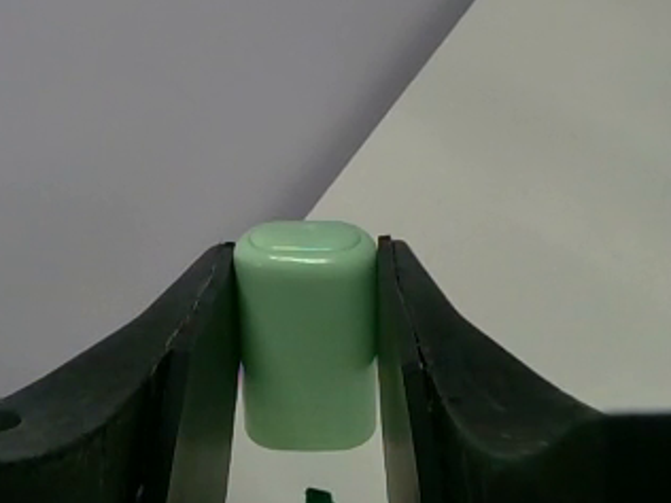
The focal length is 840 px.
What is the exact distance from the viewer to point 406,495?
0.082 meters

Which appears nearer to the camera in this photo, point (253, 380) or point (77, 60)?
point (253, 380)

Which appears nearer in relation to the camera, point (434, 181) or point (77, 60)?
point (77, 60)

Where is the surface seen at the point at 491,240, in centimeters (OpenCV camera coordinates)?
(9.9, -0.8, 53.7)

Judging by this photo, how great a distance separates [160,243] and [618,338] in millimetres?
336

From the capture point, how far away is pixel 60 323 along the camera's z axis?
24.41 inches

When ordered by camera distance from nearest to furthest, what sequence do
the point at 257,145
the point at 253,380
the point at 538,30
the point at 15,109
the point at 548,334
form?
1. the point at 253,380
2. the point at 548,334
3. the point at 15,109
4. the point at 538,30
5. the point at 257,145

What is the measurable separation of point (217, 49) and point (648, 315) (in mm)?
329

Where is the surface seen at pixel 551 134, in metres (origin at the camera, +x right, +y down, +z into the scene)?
(0.141, -0.076, 0.542)

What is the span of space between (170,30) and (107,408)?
508mm

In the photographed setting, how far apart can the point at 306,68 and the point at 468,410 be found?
564mm

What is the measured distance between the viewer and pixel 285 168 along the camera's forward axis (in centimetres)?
65.5

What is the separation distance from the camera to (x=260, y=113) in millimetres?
619

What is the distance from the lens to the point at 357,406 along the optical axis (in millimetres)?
143

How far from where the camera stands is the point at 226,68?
0.588 metres

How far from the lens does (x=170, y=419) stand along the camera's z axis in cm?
8.6

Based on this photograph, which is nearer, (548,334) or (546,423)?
(546,423)

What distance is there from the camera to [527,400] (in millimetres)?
82

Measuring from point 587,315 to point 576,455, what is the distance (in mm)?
458

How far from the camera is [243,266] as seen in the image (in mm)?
132

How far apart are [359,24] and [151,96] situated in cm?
16.9

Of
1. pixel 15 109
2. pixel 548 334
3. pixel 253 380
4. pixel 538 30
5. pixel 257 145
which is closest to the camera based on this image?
pixel 253 380

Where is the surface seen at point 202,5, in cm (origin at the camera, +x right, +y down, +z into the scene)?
(-9.0, -16.7, 55.5)
